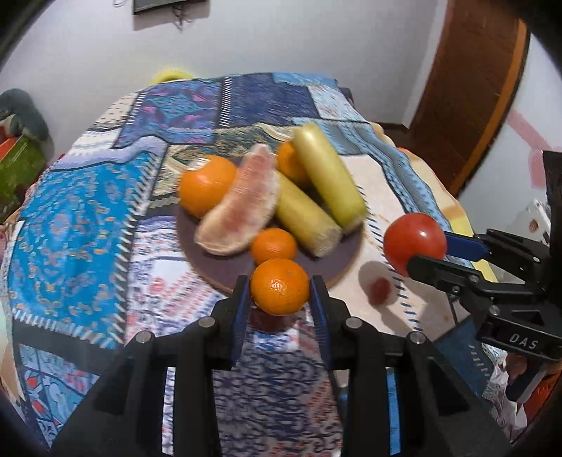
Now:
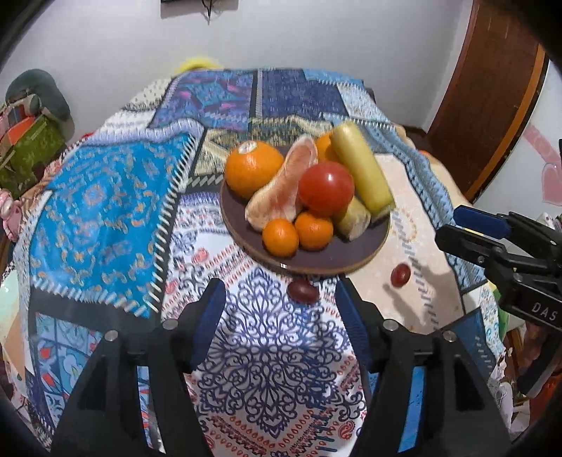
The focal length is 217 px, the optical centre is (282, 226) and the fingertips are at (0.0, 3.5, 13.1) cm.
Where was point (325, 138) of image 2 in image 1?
[288, 145]
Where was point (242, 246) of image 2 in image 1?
[198, 273]
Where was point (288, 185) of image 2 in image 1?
[242, 201]
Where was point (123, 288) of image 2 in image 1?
[88, 320]
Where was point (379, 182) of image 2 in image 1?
[347, 190]
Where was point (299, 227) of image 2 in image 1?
[257, 248]
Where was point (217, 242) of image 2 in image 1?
[174, 269]
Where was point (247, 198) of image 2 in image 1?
[200, 219]
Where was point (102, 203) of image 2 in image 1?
[67, 232]
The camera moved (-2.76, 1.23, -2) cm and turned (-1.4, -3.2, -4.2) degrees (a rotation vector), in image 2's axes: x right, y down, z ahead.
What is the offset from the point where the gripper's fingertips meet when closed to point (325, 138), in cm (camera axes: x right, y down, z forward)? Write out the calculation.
Match in image 1: (288, 145)
Lens distortion: too large to triangulate
Depth ≈ 24.7 cm
Right of the camera ≈ 5.4 cm
Down from the camera ≈ -10.9 cm
From the fingertips = (right, down, depth) - fingertips = (5.4, -10.9, 24.7) - (0.0, 3.5, 13.1) = (5.4, -14.4, 11.6) cm
Is that point where the fingertips would close? no
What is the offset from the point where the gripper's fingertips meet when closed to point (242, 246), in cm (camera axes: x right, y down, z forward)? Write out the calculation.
Match in image 1: (198, 273)
Lens distortion: too large to triangulate
Depth ≈ 20.3 cm
Right of the camera = (x - centre x) × depth / focal length = (242 - 282) × 20.3 / 217 = -3.7 cm
Down from the camera = (y - centre y) × depth / focal length = (246 - 226) × 20.3 / 217 = 1.9 cm
From the fingertips = (right, down, depth) - fingertips = (-3.7, 1.9, 20.3) - (0.0, 3.5, 13.1) = (-3.7, -1.6, 7.2) cm
Is that point where the fingertips would close? no
